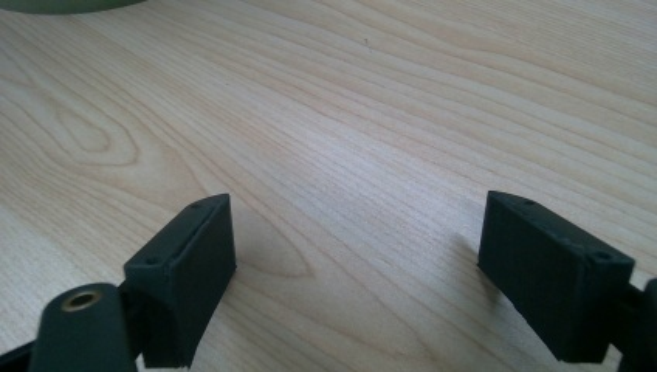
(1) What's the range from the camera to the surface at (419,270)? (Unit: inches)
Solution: It's 3.9 in away.
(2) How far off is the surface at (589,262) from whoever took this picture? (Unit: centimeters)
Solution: Approximately 5.8 cm.
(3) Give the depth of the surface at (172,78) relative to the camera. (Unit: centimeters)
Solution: 14.3 cm or so.
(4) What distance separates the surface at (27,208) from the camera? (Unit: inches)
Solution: Its depth is about 4.4 in.
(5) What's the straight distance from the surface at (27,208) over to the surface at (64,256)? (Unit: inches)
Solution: Somewhere around 1.0 in.
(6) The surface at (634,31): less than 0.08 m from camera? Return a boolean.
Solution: false
